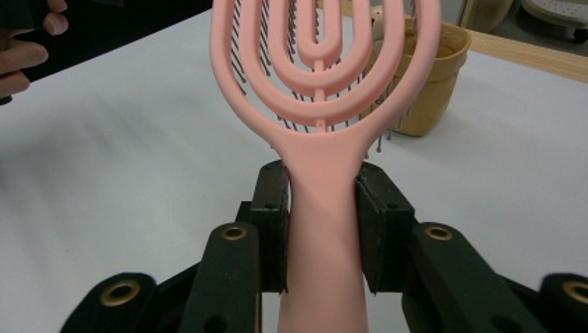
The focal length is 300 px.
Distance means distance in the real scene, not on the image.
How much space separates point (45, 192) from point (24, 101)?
0.20m

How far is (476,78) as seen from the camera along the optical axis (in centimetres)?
32.0

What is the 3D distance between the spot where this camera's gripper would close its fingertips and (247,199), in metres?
0.14

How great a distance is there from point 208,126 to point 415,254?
0.28m

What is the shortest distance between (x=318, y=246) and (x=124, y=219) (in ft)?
0.71

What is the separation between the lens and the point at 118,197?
0.854ft

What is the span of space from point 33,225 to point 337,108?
0.29 m

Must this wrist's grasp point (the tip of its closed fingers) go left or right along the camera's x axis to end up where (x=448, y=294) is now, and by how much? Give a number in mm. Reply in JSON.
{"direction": "right", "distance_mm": 18}

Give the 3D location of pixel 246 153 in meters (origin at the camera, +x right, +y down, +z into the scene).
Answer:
(-0.044, -0.012, 0.281)

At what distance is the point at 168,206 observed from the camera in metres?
0.25

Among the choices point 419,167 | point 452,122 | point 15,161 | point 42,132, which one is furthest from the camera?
point 42,132

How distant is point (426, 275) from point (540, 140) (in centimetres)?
26.9

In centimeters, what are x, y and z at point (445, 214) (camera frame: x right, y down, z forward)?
(11.0, 3.5, 21.6)

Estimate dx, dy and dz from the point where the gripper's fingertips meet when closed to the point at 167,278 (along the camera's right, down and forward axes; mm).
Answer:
(-96, 71, 94)

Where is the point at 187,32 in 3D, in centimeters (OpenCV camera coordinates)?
(-17.0, -21.5, 48.3)

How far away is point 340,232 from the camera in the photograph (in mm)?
83

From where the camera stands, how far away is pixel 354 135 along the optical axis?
87 mm

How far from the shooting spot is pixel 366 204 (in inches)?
3.13

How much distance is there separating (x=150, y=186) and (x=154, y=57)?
0.26 metres

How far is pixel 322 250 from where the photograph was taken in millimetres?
82

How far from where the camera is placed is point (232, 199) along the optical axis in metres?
0.25

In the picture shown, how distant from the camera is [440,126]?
10.91 inches

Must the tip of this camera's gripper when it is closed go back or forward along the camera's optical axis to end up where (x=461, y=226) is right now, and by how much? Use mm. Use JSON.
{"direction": "forward", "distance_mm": 96}

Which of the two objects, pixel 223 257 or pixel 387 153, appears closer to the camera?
pixel 223 257

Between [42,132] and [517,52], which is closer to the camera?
[42,132]

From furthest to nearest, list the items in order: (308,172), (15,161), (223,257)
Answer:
(15,161)
(308,172)
(223,257)

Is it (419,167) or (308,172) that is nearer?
(308,172)
